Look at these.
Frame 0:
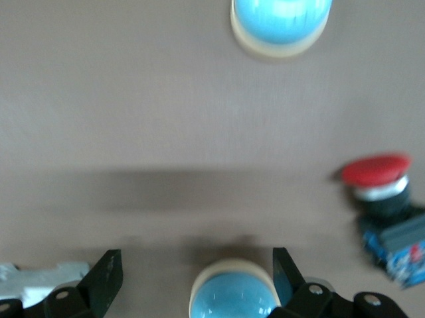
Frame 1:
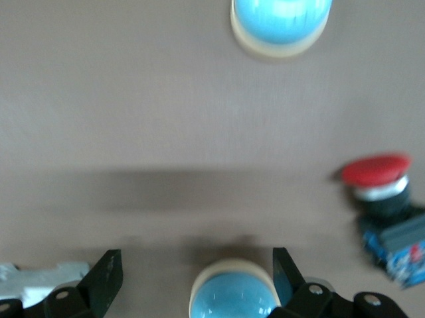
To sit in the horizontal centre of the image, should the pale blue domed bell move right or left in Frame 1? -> Left.
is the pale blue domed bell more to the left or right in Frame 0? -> Right.
